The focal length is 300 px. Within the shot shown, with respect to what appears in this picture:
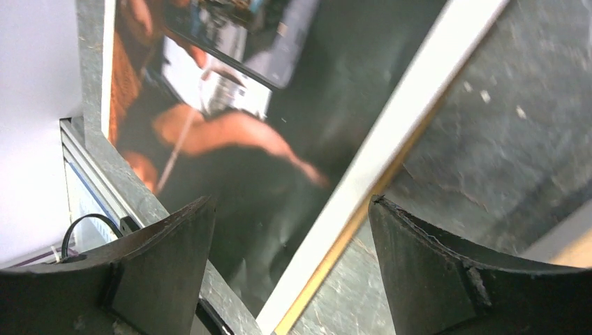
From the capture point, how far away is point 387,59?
0.446 ft

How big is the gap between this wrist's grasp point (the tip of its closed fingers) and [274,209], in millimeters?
61

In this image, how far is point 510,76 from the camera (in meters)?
0.11

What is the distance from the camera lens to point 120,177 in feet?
1.24

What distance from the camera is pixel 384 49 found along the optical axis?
0.444 feet

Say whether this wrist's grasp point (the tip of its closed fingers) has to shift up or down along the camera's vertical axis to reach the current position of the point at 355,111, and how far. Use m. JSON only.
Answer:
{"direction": "up", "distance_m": 0.046}

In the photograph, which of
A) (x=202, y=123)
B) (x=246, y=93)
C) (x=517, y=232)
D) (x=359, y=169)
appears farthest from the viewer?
(x=202, y=123)

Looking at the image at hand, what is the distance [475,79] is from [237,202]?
0.17 meters

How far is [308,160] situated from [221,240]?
126 mm

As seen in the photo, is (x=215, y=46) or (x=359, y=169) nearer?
(x=359, y=169)

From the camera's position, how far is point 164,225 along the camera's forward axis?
0.10m

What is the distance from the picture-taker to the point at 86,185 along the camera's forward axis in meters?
0.46

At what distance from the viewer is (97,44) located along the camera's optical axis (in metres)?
0.32

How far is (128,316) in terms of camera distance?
0.07 meters

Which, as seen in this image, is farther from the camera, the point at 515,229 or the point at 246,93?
the point at 246,93

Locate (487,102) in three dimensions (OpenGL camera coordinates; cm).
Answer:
(7.6, 2.6, -11.8)

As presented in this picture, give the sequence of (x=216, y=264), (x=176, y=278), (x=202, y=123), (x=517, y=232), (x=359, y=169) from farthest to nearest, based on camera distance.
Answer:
(x=216, y=264) > (x=202, y=123) > (x=359, y=169) > (x=517, y=232) > (x=176, y=278)

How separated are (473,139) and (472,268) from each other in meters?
0.08

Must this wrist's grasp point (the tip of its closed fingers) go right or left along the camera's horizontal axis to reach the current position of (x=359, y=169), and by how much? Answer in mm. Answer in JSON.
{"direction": "right", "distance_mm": 36}

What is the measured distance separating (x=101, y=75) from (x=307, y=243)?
0.994 feet

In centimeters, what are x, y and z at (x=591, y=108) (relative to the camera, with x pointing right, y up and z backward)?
(10.0, 2.0, -10.1)

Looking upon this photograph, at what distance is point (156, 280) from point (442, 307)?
0.08m

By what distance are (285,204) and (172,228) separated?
10.8cm

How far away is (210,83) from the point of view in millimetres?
216

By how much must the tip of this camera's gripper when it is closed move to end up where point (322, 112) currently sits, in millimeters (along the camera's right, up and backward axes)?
(17, 47, -15)

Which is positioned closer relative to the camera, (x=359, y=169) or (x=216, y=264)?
(x=359, y=169)

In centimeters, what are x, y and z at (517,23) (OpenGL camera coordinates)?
(8.0, 5.2, -10.7)
